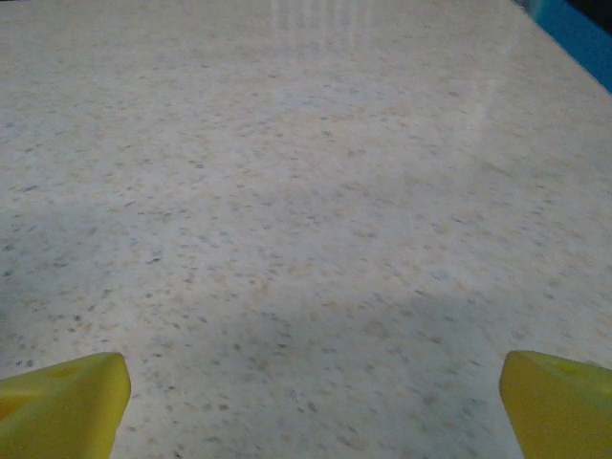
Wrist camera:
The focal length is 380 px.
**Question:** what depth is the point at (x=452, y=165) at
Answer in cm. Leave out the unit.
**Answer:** 22.9

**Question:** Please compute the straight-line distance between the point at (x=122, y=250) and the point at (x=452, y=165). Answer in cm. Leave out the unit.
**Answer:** 19.5

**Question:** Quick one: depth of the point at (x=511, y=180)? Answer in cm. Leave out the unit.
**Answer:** 22.1

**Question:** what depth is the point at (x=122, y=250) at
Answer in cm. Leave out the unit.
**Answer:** 19.5

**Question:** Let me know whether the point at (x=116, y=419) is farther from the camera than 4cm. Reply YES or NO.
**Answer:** YES.

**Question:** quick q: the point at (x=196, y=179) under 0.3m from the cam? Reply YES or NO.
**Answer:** YES.

